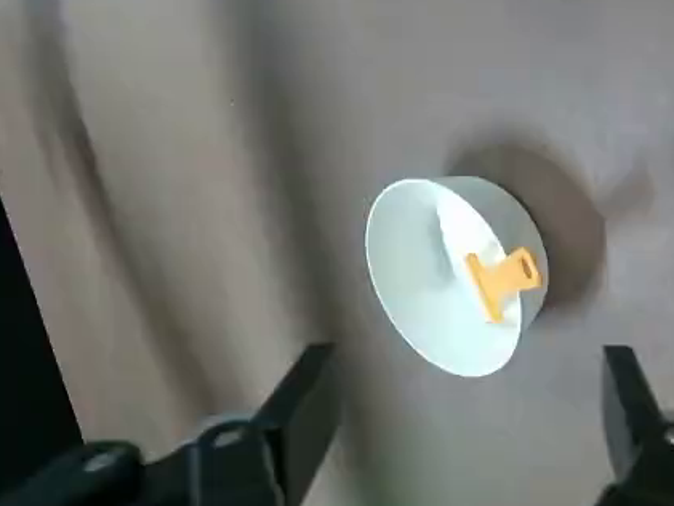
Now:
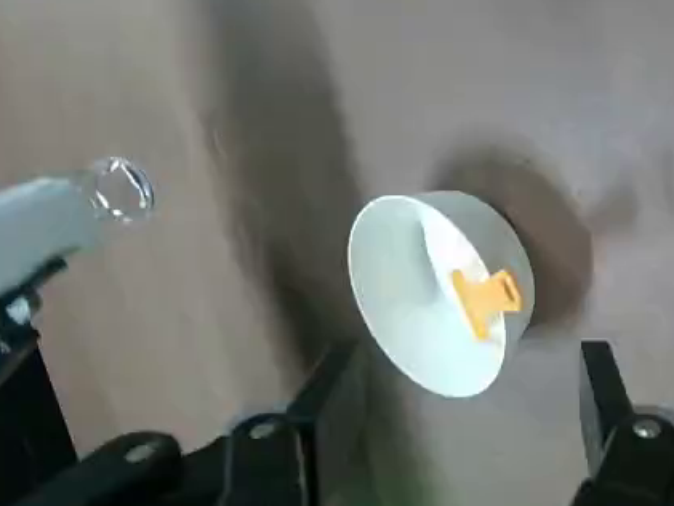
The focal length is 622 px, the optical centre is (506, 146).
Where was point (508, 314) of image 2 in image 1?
[524, 293]
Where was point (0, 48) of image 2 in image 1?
[18, 41]
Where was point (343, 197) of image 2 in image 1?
[361, 186]
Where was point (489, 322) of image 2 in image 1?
[503, 304]
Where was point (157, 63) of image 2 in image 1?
[176, 54]
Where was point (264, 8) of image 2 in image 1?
[284, 0]
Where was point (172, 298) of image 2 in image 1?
[186, 286]
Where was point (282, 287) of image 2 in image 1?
[297, 274]
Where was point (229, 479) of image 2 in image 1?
on the gripper
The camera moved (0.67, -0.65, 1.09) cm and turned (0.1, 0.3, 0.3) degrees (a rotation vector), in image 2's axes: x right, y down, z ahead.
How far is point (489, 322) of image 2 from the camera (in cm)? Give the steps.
In image 1: (503, 304)
Lens distortion: small
With the camera's turn undone = (503, 304) rotated by (-0.1, -0.3, -0.3) degrees = (501, 305)
Shift in y = 305 - 322 = -17 px
Pixels from centre = 305 - 146 = 159 px
Depth = (focal length * move down - pixels from centre * move ahead) / shift = (622 * (-0.65) - 159 * 1.09) / (-17) = (-404.3 - 173.31) / (-17) = -577.61 / (-17) = 34.0 cm
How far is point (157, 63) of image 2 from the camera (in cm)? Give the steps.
In image 1: (176, 54)
Lens distortion: small
With the camera's turn undone = (176, 54) rotated by (-0.1, -0.3, -0.3) degrees = (171, 57)
Shift in x = 171 - 157 = 14 px
Pixels from centre = 171 - 506 = -335 px
Depth = (focal length * move right - pixels from centre * move ahead) / shift = (622 * 0.67 - (-335) * 1.09) / 14 = (416.74 - (-365.15)) / 14 = 781.89 / 14 = 55.8 cm
